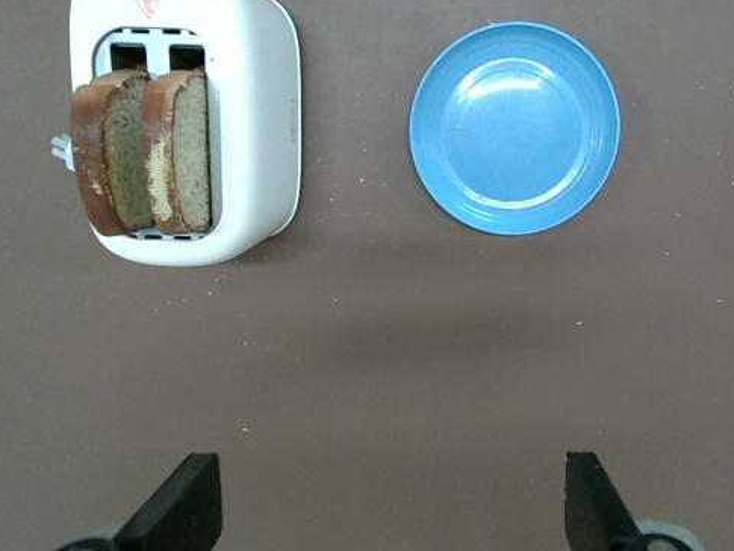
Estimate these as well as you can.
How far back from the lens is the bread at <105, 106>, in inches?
Approx. 13.9 inches.

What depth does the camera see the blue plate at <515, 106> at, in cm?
Approx. 56.2 centimeters.

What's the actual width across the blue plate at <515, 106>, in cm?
Approx. 19.6 centimeters.

